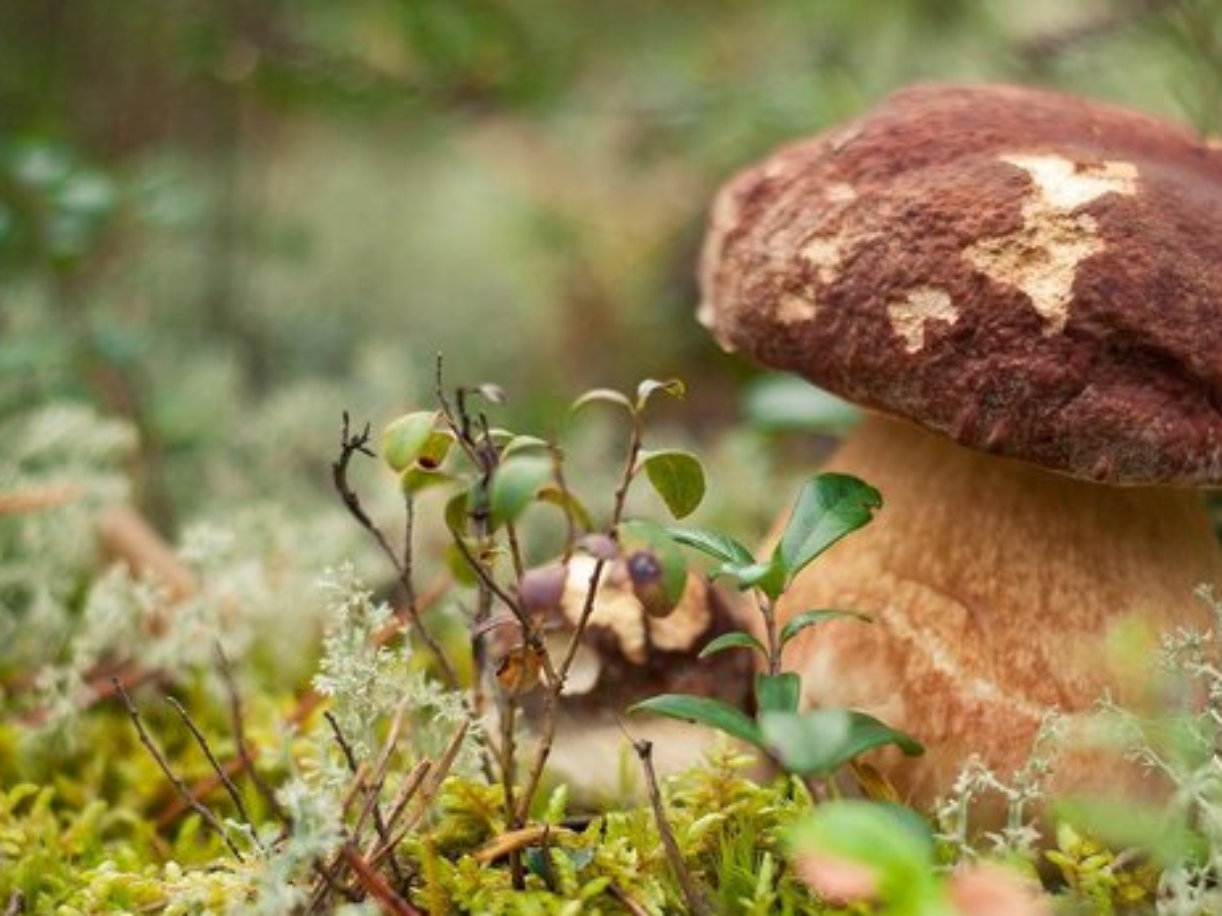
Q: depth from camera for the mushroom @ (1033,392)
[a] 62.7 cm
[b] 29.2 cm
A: b
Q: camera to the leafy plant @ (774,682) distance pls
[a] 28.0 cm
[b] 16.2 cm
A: a
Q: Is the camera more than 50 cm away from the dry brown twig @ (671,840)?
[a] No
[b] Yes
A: a
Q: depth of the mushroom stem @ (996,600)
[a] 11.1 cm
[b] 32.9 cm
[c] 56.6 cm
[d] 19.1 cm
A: b
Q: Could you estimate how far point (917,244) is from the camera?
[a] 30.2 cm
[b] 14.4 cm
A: a
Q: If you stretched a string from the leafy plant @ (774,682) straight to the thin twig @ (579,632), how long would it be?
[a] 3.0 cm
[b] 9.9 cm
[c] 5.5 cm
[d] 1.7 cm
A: a
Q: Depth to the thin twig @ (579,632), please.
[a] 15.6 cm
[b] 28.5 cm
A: b
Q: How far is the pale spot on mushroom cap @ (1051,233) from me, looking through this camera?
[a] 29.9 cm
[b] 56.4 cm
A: a
